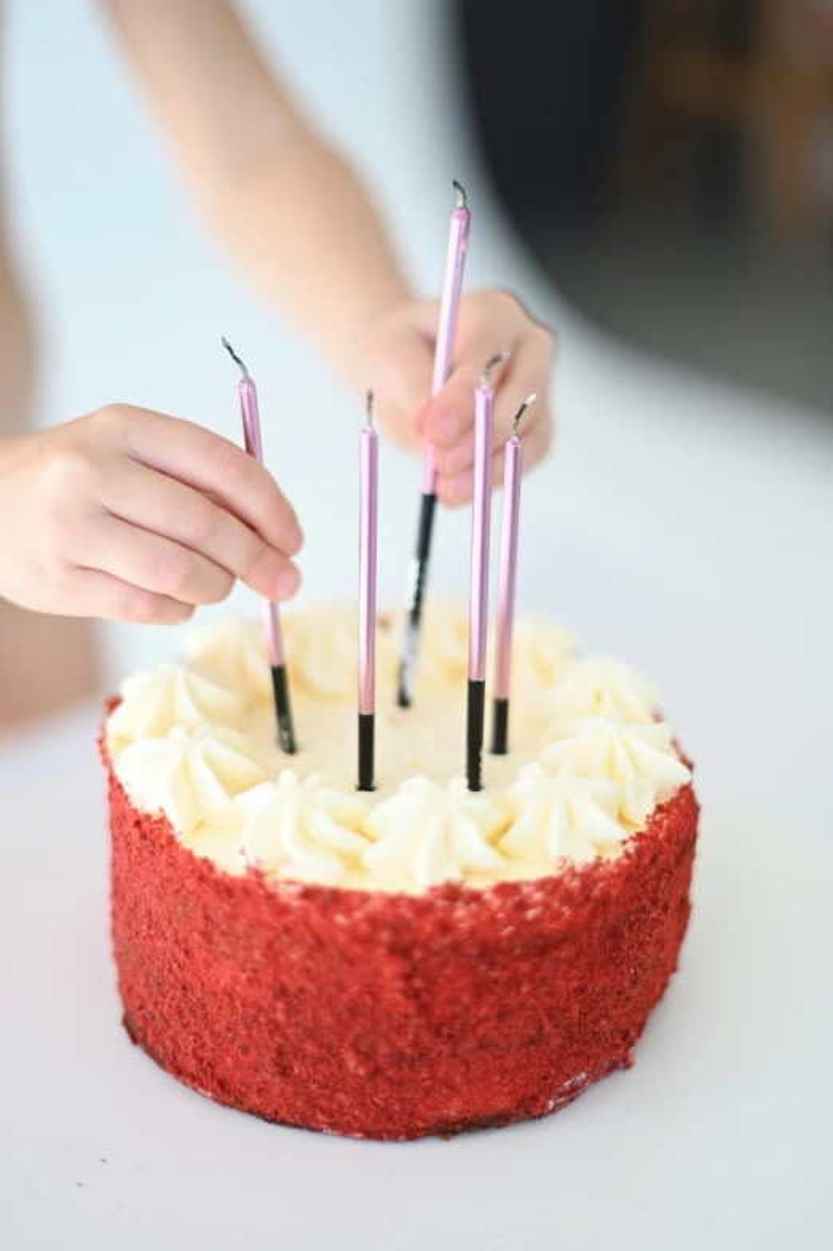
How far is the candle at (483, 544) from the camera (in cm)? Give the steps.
Edges: (494, 354), (469, 789)
True span ≈ 10.9 cm
Span in the image = √((494 - 469)² + (789 - 354)²) = 436 px
Focal length ≈ 2120 px
Depth = focal length × true span / span in the image = 2120 × 10.9 / 436 = 53.0 cm
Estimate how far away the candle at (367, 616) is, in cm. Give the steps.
Edges: (369, 390), (367, 791)
True span ≈ 10.0 cm
Span in the image = √((369 - 367)² + (791 - 390)²) = 401 px
Depth = focal length × true span / span in the image = 2120 × 10.0 / 401 = 52.9 cm
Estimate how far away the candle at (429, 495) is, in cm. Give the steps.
Edges: (462, 191), (403, 707)
True span ≈ 14.5 cm
Span in the image = √((462 - 403)² + (707 - 191)²) = 519 px
Depth = focal length × true span / span in the image = 2120 × 14.5 / 519 = 59.2 cm
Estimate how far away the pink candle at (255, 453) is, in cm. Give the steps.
Edges: (239, 358), (294, 754)
True span ≈ 10.8 cm
Span in the image = √((294 - 239)² + (754 - 358)²) = 400 px
Depth = focal length × true span / span in the image = 2120 × 10.8 / 400 = 57.2 cm
